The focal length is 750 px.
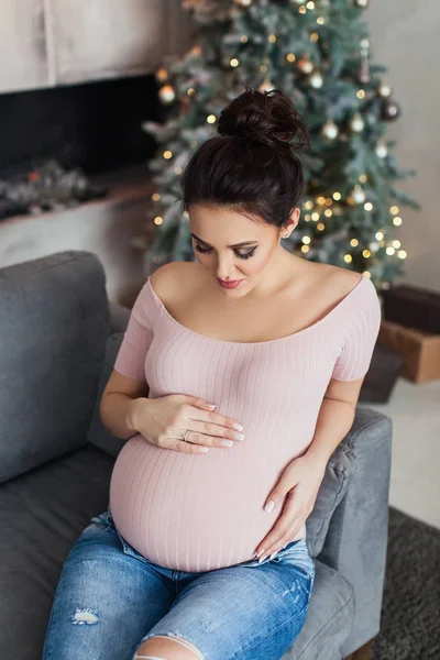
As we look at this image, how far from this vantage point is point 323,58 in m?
2.67

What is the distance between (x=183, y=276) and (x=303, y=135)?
0.35 m

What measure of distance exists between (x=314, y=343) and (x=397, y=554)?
1.00 m

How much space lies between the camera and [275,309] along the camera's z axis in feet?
4.32

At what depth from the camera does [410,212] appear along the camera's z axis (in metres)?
3.36

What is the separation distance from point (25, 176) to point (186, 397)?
7.25ft

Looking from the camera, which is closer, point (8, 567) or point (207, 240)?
point (207, 240)

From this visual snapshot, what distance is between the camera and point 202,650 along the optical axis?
108 centimetres

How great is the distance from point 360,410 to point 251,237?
1.55ft

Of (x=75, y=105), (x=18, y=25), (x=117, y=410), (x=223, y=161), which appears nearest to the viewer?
(x=223, y=161)

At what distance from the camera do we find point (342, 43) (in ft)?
8.67

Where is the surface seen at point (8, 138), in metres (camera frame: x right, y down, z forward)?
(-0.89, -0.80, 3.16)

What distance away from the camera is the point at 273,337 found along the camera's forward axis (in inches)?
50.8

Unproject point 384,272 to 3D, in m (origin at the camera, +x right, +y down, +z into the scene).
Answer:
(0.65, -0.23, 2.98)

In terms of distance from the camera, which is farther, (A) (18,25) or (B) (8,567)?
(A) (18,25)

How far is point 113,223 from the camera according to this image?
3365 millimetres

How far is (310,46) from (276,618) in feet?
6.48

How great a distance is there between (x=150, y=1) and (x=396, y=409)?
1.96 meters

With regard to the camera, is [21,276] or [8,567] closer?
[8,567]

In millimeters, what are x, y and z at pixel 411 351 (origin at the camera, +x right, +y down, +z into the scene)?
(757, 85, 2975)

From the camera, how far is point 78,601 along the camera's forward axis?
120 centimetres

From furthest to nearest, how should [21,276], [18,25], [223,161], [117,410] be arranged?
[18,25], [21,276], [117,410], [223,161]

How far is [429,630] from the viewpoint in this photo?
178 centimetres
